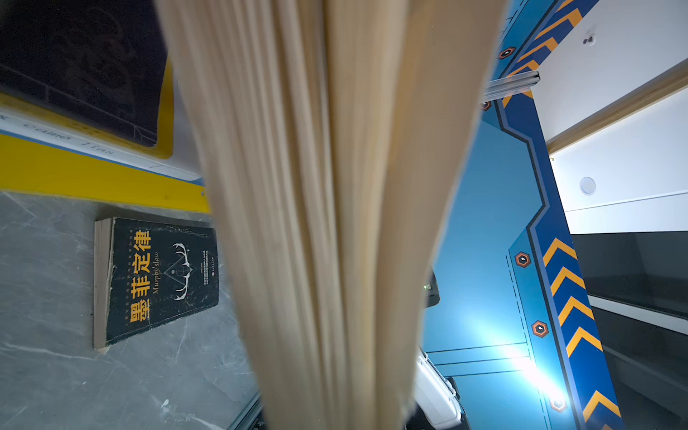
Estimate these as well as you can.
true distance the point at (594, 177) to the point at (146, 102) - 2694 mm
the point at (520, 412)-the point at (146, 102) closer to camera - the point at (146, 102)
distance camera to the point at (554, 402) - 708 mm
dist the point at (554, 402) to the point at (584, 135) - 1980 mm
